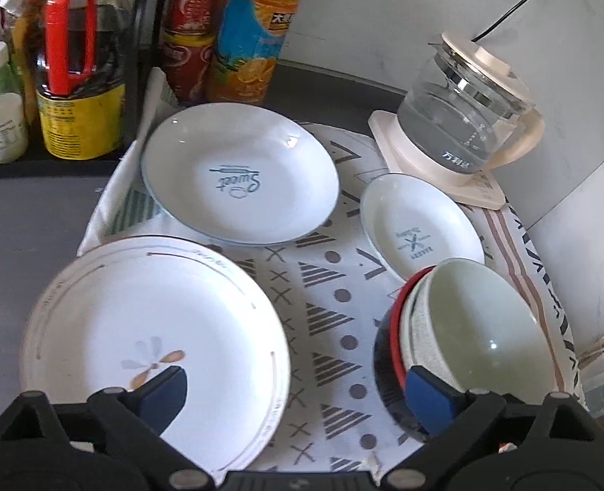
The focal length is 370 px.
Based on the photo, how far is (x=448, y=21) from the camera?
1.532 ft

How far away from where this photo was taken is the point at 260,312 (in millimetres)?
291

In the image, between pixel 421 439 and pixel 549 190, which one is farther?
pixel 549 190

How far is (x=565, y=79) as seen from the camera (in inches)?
22.19

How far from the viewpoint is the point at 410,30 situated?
1.578 feet

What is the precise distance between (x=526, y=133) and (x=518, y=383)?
38.0cm

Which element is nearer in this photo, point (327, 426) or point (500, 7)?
point (327, 426)

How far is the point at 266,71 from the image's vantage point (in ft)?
1.398

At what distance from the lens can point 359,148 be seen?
1.642 feet

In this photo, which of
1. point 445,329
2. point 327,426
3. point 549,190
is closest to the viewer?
point 327,426

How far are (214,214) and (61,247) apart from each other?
0.503ft

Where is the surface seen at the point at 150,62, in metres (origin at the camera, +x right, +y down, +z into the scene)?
(-0.181, -0.226, 0.386)

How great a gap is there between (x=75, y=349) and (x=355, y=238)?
30.0 cm

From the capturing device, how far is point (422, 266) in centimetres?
41.5

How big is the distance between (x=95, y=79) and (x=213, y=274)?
206 millimetres

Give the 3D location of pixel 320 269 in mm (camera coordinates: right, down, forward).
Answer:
(18, 23, 367)

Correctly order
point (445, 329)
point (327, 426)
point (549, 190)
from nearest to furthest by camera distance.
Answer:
point (327, 426) → point (445, 329) → point (549, 190)

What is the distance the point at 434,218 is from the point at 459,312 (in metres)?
0.180

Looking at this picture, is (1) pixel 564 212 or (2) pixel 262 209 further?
(1) pixel 564 212

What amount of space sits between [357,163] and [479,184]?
0.694 ft

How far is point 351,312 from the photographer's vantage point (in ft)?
1.150

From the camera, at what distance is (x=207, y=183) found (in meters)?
0.378

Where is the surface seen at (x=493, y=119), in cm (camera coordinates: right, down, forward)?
(23.4, -15.9, 39.7)
